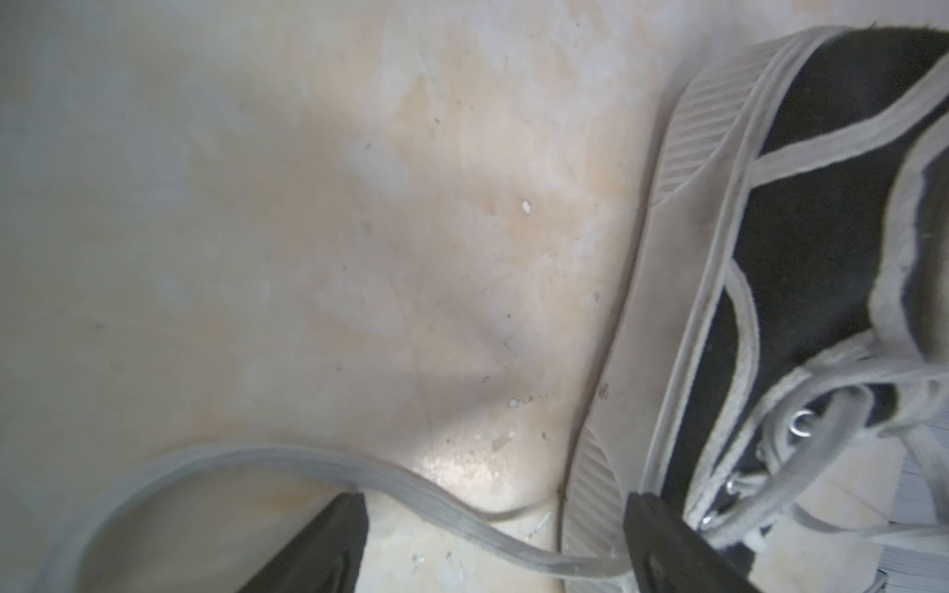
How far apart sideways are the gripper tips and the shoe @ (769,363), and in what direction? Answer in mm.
right by 83 mm
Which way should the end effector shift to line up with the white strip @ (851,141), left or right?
right
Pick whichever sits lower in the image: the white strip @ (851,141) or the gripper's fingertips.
the gripper's fingertips
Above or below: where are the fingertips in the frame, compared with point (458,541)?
above
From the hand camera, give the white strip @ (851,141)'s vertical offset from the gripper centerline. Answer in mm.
up by 87 mm
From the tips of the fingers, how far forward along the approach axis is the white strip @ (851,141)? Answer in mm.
40 mm
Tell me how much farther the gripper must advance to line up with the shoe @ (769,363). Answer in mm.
19 mm
